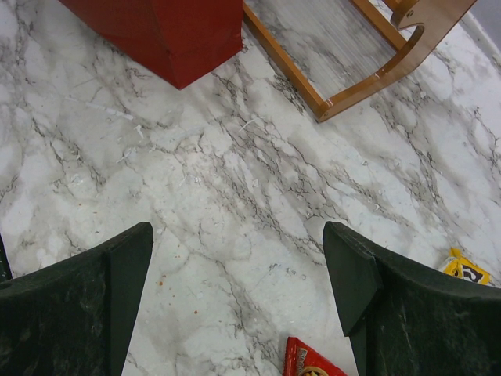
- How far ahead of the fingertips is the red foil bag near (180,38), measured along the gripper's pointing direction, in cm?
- 27.0 centimeters or so.
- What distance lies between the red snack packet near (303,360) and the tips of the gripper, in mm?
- Close to 206 millimeters.
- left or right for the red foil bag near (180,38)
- Left!
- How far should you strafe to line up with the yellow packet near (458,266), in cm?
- Estimate: 23.9 centimeters to the right.
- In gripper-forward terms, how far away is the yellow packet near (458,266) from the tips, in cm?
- The yellow packet near (458,266): 6.6 centimeters.
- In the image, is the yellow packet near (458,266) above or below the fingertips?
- In the image, the yellow packet near (458,266) is below the fingertips.
